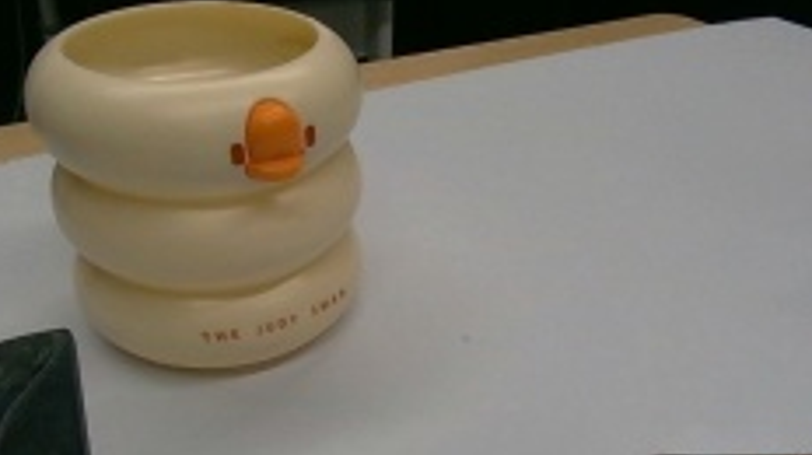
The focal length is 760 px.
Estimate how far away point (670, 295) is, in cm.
30.6
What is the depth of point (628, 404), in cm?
25.5
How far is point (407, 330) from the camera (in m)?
0.282
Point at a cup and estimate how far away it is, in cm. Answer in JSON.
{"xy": [201, 180], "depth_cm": 21.0}
